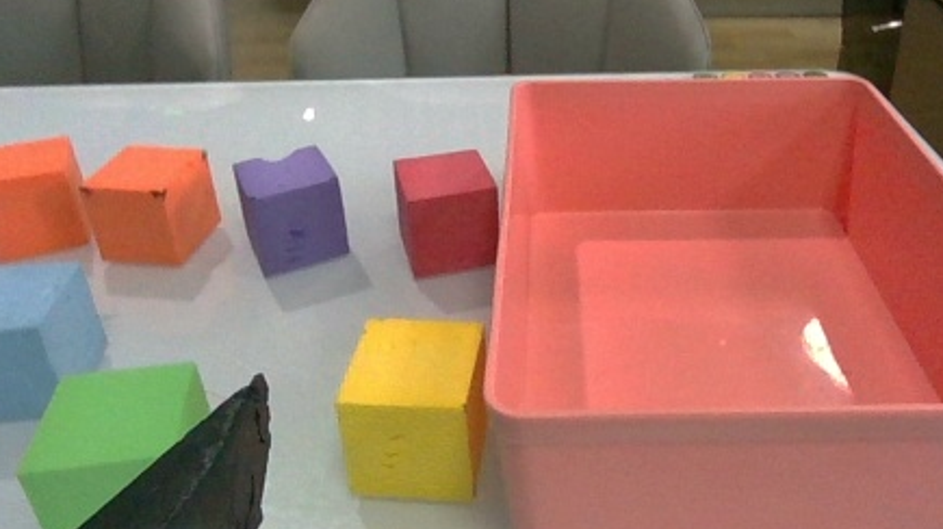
### Checking: how far is the purple cube seen at [291, 198] from my camera right now? A rough figure will do. Write numbers in words.
five hundred fifty-eight millimetres

### Does the purple cube seen at [291, 198] measure less than 40 millimetres from side to side? Yes or no?
no

### Where along the depth axis is the blue block seen at [22, 328], counting from the camera? A rough figure will do. Write numbers in words.
four hundred thirty-three millimetres

### What is the Euclidean distance between the green cube seen at [109, 421] and the pink bin seen at [759, 313]? A rough figure will do. Write numbers in words.
three hundred sixty-six millimetres

### How much distance separates the camera from the pink bin? A rough figure will do. Write numbers in words.
five hundred thirty-six millimetres

